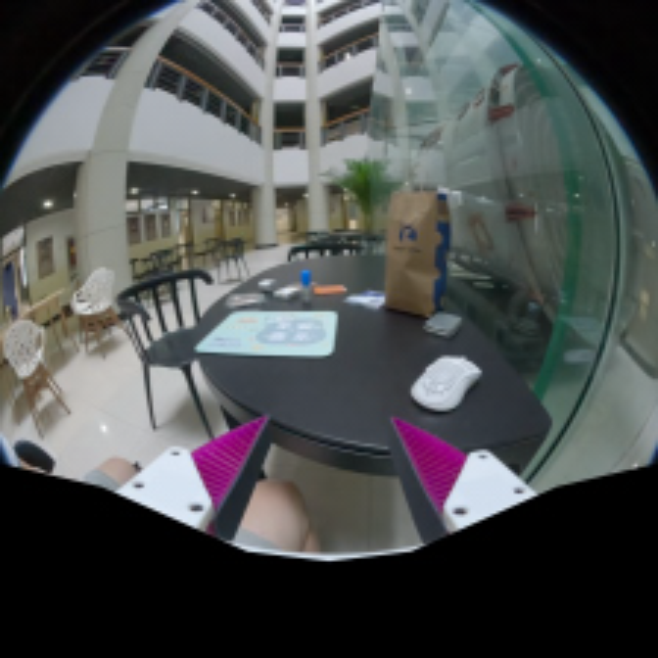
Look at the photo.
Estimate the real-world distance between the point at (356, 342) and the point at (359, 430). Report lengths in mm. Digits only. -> 215
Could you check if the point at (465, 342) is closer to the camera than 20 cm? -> No
